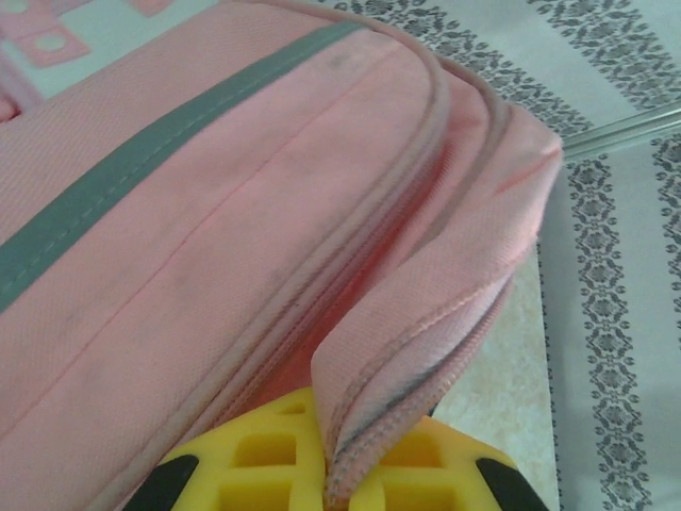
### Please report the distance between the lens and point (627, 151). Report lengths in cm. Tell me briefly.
In this image, the depth of point (627, 151) is roughly 71.5cm.

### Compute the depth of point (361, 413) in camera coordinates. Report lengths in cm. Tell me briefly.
Measured from the camera, point (361, 413) is 6.4cm away.

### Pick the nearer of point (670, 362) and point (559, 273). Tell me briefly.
Between point (559, 273) and point (670, 362), the nearer to the camera turns out to be point (670, 362).

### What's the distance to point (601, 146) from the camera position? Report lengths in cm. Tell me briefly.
Point (601, 146) has a depth from the camera of 73.8cm.

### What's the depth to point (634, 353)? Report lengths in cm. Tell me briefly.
The estimated depth of point (634, 353) from the camera is 68.1cm.

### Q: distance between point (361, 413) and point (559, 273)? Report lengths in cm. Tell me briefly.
The direct distance between point (361, 413) and point (559, 273) works out to 83.5cm.

